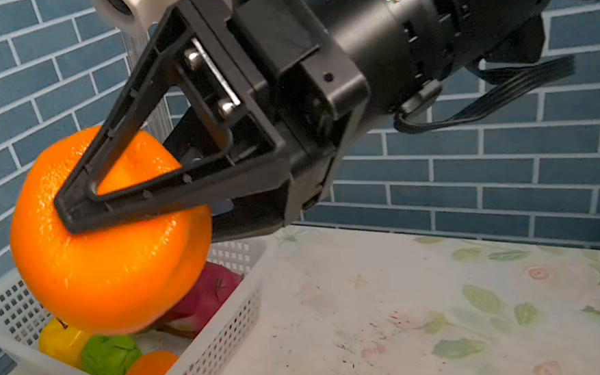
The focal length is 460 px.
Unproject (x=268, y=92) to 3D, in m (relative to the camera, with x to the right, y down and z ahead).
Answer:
(-0.011, -0.026, 0.141)

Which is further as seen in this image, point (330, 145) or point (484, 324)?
point (484, 324)

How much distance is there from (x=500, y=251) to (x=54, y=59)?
2.249 ft

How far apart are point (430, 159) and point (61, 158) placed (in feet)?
2.110

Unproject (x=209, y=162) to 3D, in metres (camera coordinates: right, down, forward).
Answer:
(-0.029, -0.007, 0.139)

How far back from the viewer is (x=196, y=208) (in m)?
0.152

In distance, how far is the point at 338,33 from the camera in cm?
15.2

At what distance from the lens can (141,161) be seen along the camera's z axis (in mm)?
153

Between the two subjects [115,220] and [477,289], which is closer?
[115,220]

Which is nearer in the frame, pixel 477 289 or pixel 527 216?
pixel 477 289

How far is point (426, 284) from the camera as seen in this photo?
62.1 cm

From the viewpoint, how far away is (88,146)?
0.502 feet

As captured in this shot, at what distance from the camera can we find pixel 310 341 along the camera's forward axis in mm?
556

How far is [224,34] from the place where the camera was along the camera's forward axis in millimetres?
141

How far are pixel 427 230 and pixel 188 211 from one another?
2.228 feet

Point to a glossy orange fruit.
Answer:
(108, 276)

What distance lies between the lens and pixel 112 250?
0.139 meters

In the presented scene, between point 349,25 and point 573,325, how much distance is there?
501 millimetres
